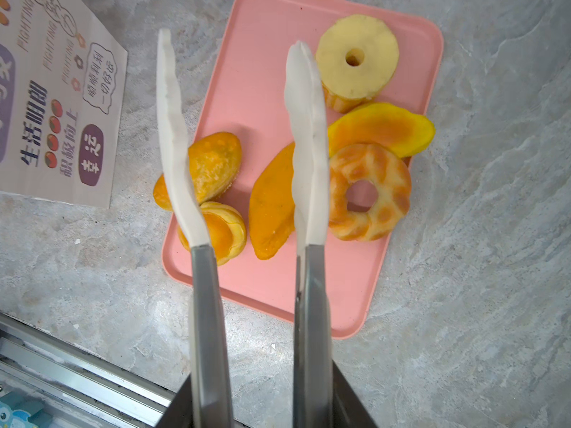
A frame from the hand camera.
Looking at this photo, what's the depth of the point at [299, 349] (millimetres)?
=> 70 mm
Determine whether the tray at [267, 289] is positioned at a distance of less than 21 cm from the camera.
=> no
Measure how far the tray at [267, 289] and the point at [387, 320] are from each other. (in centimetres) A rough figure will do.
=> 15 cm
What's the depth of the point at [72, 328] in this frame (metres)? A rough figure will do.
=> 0.30 m
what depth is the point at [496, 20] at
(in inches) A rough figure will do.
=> 13 in
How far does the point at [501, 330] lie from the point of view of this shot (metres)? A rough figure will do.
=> 0.30 m
